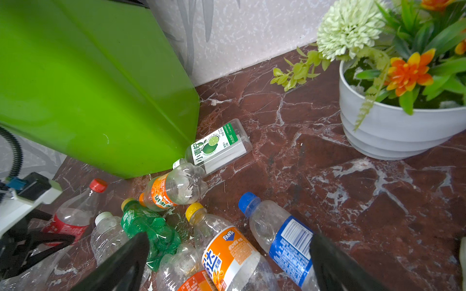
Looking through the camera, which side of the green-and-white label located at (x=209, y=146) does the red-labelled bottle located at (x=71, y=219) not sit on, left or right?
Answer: right
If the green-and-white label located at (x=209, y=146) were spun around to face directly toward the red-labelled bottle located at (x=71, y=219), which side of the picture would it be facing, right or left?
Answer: left
